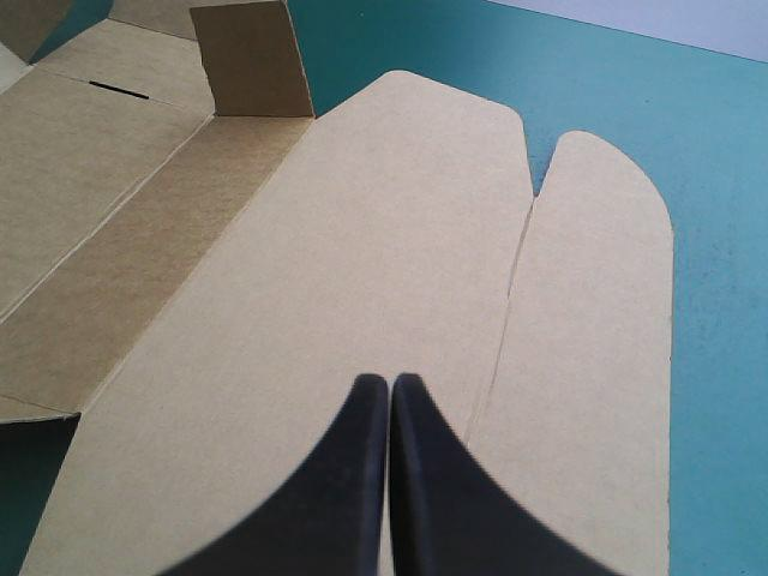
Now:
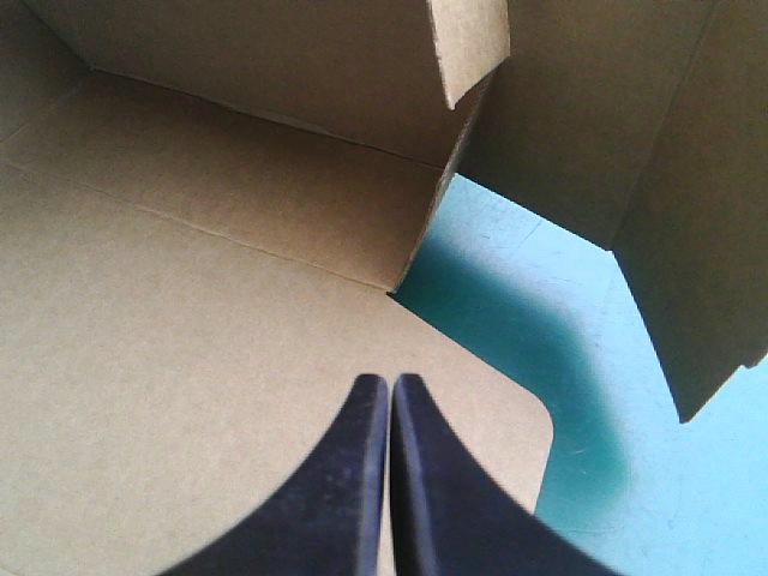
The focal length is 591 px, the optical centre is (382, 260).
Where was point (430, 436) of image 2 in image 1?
on the gripper
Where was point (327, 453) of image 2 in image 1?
on the gripper
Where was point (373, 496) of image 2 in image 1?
on the gripper
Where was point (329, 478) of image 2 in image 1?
on the gripper
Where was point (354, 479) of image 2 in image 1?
on the gripper
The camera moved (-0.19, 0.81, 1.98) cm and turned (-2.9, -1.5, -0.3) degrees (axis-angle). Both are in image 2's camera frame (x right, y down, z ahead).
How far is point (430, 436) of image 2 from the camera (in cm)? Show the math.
Same point in image 1: it moves with the camera, so can't triangulate
Depth by eye: about 9.3 cm
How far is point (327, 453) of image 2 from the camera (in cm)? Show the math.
Same point in image 1: it moves with the camera, so can't triangulate
Depth by eye: about 8.7 cm
